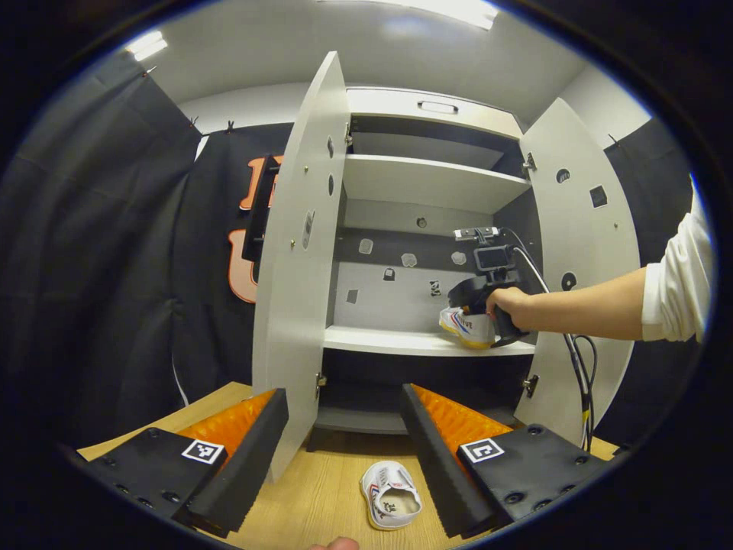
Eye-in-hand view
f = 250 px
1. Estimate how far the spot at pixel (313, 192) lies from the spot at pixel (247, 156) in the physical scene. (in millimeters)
roughly 967 mm
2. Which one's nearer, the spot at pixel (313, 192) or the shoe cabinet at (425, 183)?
the spot at pixel (313, 192)
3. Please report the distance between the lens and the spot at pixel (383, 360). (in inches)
roughly 26 in
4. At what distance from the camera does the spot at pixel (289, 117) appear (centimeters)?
roughly 101 cm
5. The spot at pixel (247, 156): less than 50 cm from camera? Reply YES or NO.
NO
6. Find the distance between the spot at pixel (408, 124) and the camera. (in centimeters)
roughly 54 cm
